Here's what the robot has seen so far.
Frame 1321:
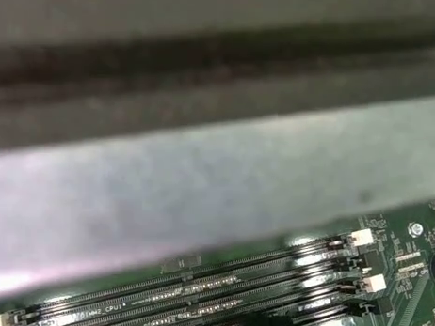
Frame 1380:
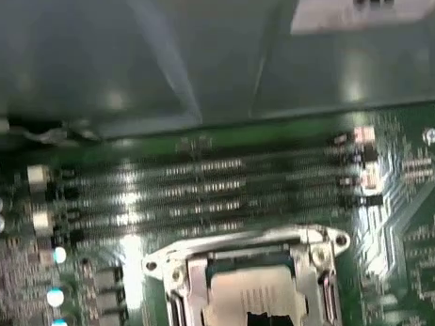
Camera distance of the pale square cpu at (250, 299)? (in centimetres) About 17.5 cm.
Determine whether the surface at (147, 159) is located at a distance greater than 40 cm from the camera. no
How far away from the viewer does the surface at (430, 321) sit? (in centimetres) About 17.8 cm from the camera.
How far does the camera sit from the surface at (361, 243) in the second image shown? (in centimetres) Roughly 18.2 cm from the viewpoint.
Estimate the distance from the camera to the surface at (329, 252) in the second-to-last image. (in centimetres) Close to 17.3 cm.
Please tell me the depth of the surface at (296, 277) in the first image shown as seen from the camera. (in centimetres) 16.8 cm from the camera.
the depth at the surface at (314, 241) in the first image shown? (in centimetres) 17.4 cm from the camera.
